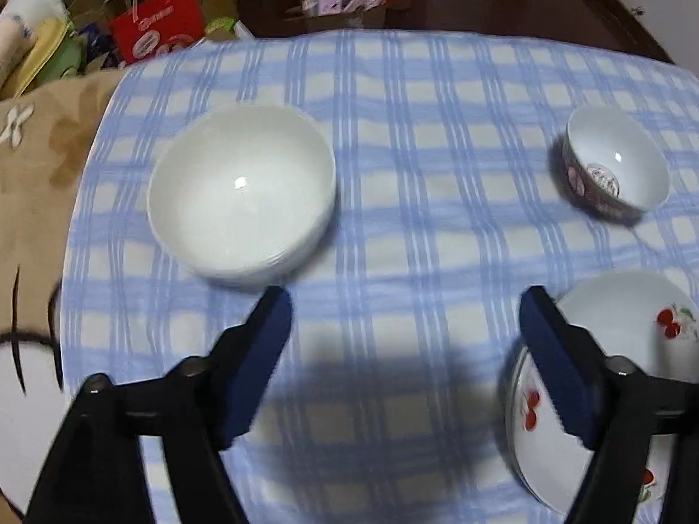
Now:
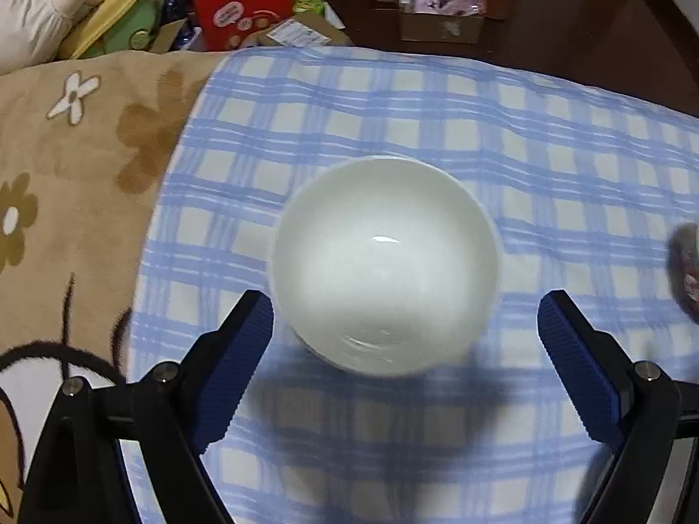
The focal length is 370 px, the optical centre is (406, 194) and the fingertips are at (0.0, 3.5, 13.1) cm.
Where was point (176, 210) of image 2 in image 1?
[92, 191]
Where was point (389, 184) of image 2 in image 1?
[244, 127]
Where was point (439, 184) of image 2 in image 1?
[283, 117]
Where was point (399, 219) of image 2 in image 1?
[258, 156]
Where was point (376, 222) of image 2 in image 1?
[240, 163]
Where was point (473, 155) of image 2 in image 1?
[329, 100]
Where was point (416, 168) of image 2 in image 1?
[264, 108]
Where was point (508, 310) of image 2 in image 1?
[368, 224]
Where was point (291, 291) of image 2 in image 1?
[169, 229]
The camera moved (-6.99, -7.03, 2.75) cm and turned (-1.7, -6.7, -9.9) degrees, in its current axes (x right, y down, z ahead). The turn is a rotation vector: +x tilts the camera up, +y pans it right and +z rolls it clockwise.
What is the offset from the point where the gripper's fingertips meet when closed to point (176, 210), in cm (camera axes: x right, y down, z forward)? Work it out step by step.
Match in image 1: (92, 191)
Lens distortion: too large to triangulate
Estimated depth ≈ 24.6 cm
Right of the camera ≈ -17.9 cm
Down from the camera ≈ 1.3 cm
From the fingertips = (right, down, depth) − fingertips = (-17.9, 1.3, 24.6) − (0.0, 3.5, 13.1) = (-17.9, -2.2, 11.5) cm
Between the fingers? no
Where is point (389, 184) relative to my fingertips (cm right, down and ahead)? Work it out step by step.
Match in image 1: (244, 127)
Lens distortion: too large to triangulate
Estimated depth ≈ 24.2 cm
Right of the camera = (x − centre x) × depth / focal length = (389 − 406) × 24.2 / 370 = -1.1 cm
Down from the camera = (y − centre y) × depth / focal length = (184 − 194) × 24.2 / 370 = -0.7 cm
From the fingertips = (right, down, depth) − fingertips = (-1.1, -0.7, 24.2) − (0.0, 3.5, 13.1) = (-1.1, -4.2, 11.1) cm
Between the fingers? no
